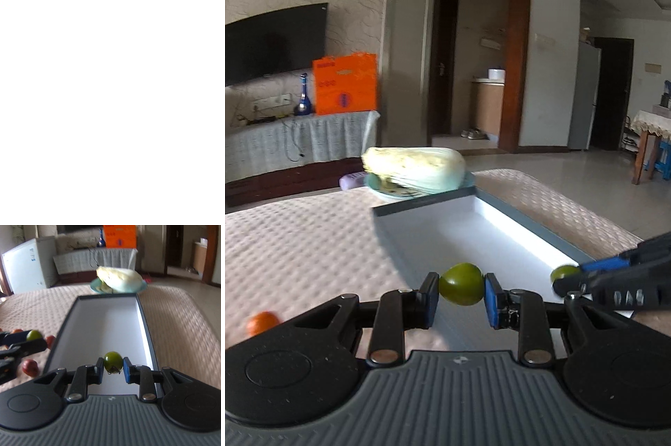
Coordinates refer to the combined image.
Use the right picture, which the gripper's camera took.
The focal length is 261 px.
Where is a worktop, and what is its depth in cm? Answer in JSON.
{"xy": [288, 244], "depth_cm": 31.5}
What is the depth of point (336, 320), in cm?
7.4
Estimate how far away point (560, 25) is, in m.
2.15
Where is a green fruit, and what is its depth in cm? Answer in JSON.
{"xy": [462, 284], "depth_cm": 14.0}
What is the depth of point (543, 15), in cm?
202.5
